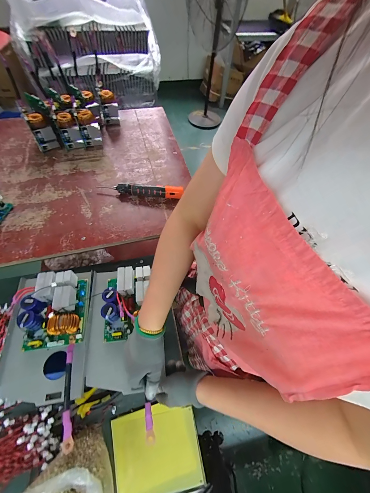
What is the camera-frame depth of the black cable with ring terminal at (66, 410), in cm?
40.4
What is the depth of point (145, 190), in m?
0.704
